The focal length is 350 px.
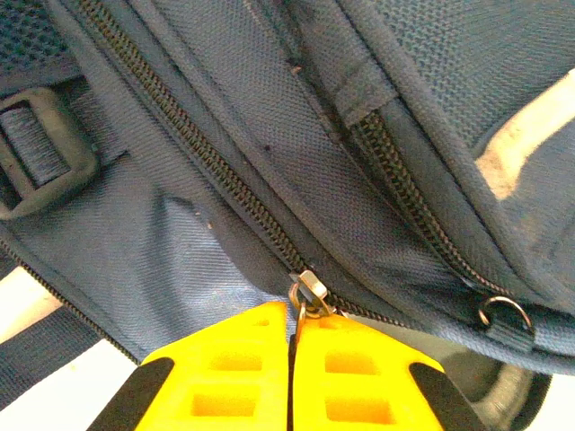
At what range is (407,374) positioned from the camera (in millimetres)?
60

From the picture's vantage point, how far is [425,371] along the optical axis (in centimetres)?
6.1

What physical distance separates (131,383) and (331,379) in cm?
3.3

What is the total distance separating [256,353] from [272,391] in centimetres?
1.4

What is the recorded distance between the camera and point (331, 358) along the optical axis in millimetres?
70

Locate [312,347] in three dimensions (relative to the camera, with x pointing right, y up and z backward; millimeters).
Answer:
(5, -26, -69)

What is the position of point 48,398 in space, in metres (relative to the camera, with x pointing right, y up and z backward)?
(-0.109, -0.084, -0.159)

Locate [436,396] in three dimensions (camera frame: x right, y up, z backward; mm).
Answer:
(23, -29, -55)

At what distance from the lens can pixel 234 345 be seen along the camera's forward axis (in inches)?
2.80

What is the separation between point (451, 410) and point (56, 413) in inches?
7.11

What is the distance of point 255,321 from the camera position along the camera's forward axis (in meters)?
0.080

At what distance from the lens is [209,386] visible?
2.29 inches

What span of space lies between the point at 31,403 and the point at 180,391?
151 millimetres

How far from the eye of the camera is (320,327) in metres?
0.077

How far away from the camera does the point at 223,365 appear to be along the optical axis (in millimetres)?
73

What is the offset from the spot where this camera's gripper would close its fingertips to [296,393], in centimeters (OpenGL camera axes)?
(0.1, 0.1, 4.0)

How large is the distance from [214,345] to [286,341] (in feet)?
0.048

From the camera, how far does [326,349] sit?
7.0 cm
